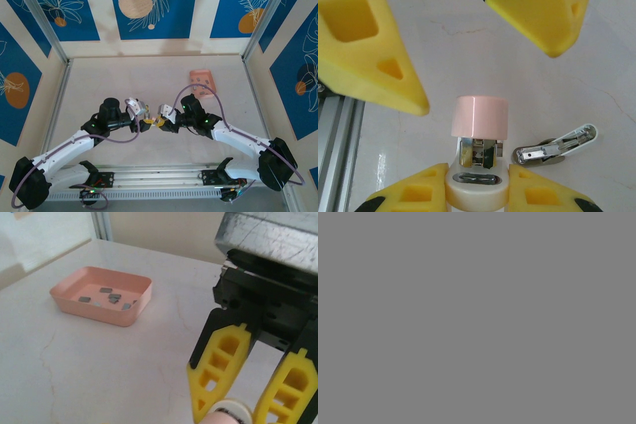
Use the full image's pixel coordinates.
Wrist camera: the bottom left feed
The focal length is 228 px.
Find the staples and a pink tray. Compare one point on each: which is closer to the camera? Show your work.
Staples: pixel (110, 298), depth ~ 50.5 cm
Pink tray: pixel (134, 307), depth ~ 43.3 cm
Compare the depths: 43.3 < 50.5
Answer: pink tray
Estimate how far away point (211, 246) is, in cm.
68.9
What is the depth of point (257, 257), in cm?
7.2
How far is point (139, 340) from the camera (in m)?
0.424
